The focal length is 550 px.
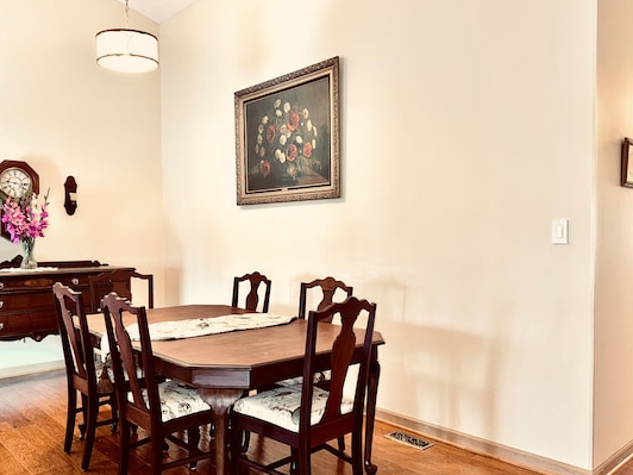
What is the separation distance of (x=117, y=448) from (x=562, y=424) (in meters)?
2.31

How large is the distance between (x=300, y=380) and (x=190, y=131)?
3.06 meters

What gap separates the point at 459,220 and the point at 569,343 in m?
0.83

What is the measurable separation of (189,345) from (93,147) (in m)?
3.27

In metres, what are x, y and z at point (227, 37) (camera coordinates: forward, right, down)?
(4.63, -0.74, -1.66)

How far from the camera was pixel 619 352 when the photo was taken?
2844mm

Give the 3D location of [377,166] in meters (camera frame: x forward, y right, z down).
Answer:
(3.49, 0.38, -0.44)

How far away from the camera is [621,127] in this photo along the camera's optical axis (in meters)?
2.84

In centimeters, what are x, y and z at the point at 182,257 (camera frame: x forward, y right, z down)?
(519, -127, 19)

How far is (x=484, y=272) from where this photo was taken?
2.97m

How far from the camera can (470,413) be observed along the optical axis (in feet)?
9.92

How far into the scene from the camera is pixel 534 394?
278 centimetres

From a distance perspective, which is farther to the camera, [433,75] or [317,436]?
[433,75]

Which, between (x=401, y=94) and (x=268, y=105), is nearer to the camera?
(x=401, y=94)

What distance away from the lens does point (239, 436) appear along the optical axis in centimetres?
245

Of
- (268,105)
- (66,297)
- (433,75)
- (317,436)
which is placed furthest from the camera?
(268,105)

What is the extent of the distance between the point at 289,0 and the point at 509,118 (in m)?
2.00

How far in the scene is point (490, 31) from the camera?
2.95m

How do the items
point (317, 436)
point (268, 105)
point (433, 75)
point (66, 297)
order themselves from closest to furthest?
point (317, 436) < point (66, 297) < point (433, 75) < point (268, 105)

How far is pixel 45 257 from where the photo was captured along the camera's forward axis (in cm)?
462

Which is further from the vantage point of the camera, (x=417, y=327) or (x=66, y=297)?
(x=417, y=327)

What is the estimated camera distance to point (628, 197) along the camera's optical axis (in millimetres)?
2907

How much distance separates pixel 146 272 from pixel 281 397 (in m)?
3.36
